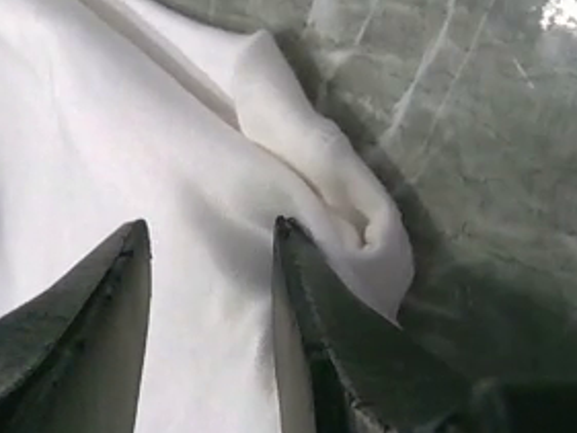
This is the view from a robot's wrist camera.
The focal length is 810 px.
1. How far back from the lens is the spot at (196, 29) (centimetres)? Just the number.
17.0
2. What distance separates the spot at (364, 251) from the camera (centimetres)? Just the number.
13.4
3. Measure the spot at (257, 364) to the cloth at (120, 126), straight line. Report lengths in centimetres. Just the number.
6.4
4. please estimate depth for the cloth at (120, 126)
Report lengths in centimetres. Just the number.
18.6
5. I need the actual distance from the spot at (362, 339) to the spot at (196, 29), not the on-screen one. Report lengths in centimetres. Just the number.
9.9
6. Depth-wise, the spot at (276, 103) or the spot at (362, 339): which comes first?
spot at (362, 339)
